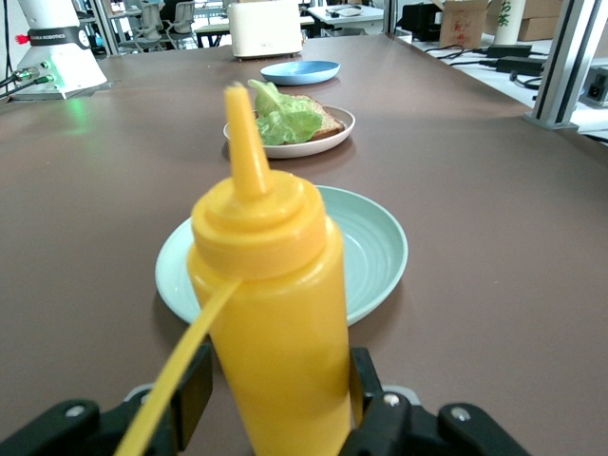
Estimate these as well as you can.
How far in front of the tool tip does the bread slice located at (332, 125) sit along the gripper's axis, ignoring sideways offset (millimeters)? Roughly 400mm.
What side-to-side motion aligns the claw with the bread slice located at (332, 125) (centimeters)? Around 5.4cm to the right.
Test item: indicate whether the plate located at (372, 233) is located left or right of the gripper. From what I can see, right.
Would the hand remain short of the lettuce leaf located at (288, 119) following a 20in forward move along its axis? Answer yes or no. No
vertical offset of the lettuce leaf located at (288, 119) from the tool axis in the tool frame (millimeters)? Go 174mm up.
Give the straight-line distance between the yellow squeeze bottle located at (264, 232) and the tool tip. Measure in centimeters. That's about 9.6cm.
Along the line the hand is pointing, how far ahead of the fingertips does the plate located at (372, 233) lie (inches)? 6.5in along the approach axis.
